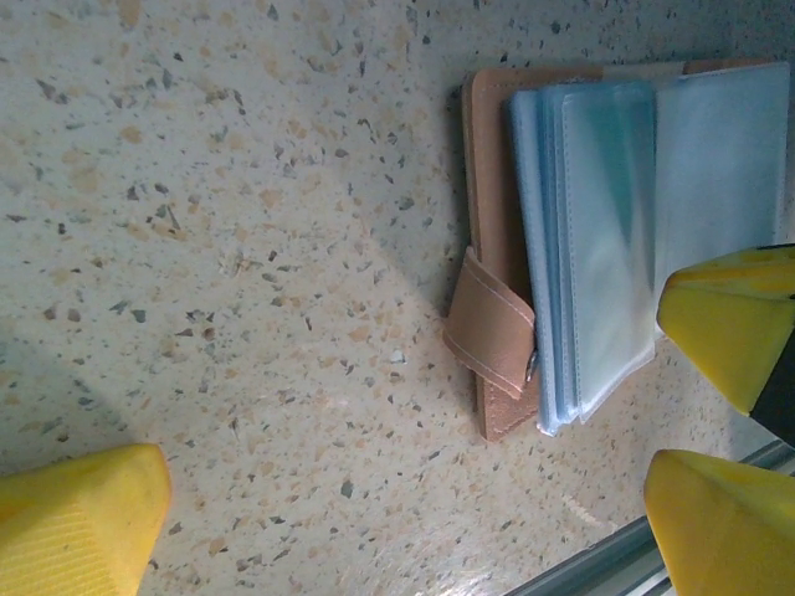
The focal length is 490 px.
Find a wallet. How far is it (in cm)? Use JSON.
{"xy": [619, 162], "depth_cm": 14.3}
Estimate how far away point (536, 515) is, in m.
0.177
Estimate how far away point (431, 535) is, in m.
0.145
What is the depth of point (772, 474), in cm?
7.8
